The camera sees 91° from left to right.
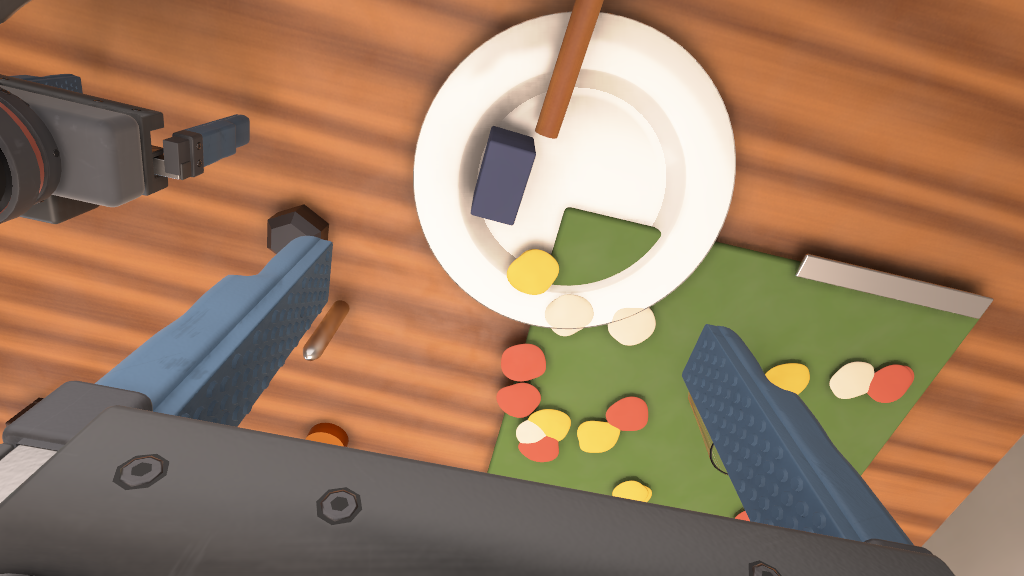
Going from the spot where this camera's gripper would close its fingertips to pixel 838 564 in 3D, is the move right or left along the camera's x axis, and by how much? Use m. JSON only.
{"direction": "right", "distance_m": 0.040}

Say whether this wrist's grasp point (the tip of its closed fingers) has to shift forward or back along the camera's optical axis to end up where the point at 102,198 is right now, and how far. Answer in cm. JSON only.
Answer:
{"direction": "forward", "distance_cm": 12.2}

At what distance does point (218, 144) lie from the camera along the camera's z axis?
1.112 feet

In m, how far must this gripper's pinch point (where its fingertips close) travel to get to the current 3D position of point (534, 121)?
0.288

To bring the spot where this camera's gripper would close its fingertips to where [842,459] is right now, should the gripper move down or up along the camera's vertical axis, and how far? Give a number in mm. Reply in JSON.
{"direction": "down", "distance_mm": 29}

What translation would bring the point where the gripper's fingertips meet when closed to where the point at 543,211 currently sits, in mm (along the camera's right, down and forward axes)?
(25, -73, 285)

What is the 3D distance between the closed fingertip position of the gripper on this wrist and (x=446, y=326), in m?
0.352

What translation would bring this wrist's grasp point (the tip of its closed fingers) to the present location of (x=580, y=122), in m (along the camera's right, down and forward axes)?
(0.053, -0.138, 0.251)

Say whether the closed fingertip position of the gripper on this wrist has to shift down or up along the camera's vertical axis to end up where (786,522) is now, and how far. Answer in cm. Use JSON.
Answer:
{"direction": "down", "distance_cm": 3.9}

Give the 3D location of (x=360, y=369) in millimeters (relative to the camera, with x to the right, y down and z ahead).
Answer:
(-155, 83, 522)

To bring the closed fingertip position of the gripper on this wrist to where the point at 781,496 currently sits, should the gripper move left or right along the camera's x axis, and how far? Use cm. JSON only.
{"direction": "right", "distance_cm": 5.3}

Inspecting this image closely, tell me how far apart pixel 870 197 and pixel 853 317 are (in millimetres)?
111

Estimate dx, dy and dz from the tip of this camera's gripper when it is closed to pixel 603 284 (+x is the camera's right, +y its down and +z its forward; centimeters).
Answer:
(8.0, -1.0, 30.4)

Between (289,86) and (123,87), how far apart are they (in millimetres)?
133

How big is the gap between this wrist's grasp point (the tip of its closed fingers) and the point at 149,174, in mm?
270

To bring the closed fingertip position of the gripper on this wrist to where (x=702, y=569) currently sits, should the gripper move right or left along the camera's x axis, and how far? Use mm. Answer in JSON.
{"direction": "right", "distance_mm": 20}

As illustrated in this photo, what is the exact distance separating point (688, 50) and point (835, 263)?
221 mm

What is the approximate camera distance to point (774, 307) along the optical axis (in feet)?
1.530

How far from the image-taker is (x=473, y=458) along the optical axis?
57.4cm

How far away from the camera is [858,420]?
1.716 ft
